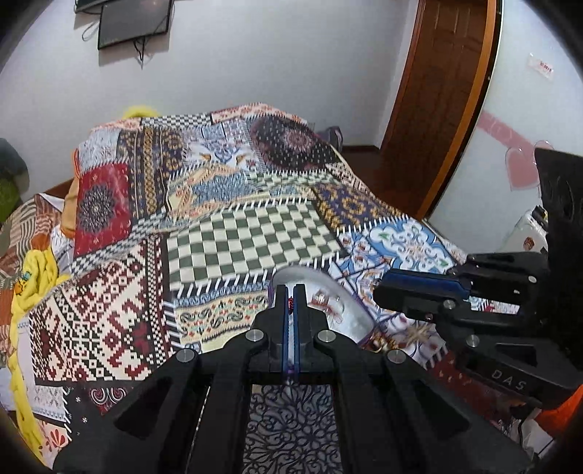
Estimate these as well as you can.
Prompt: Point [168, 175]: more than 63 centimeters from the lens or not? Reply YES or NO.
Response: NO

Prompt: Estimate the extra distance from the camera to point [150, 122] compared with point [210, 190].
Response: Around 13.0 centimeters deeper.

Prompt: Figure out whether point [277, 331] or point [238, 138] is nearer the camera.
Response: It looks like point [277, 331] is nearer.

Prompt: Checking: how far is point [234, 174] from my camera right now?
Response: Roughly 42.3 centimeters from the viewpoint.

Prompt: i need the depth for point [379, 143]
Response: Its depth is about 203.4 centimeters.

